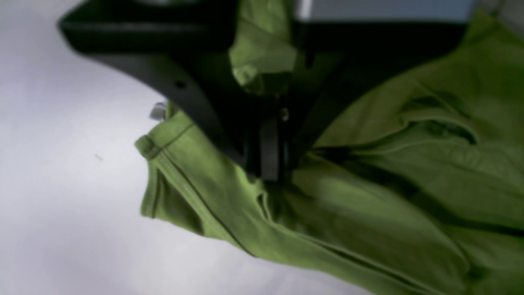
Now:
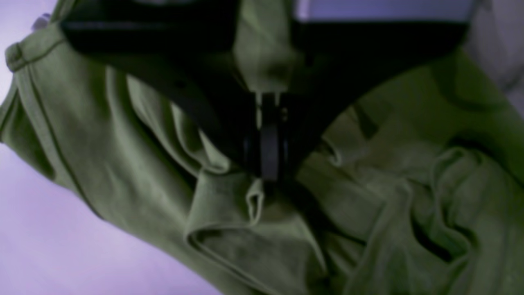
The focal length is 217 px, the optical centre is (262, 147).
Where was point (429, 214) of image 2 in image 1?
out of view
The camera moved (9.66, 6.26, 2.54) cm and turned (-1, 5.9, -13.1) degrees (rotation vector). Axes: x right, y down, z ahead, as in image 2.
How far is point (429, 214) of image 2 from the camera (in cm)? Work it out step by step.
Match in image 1: out of view, so can't triangulate
Estimated depth ~ 12.4 cm
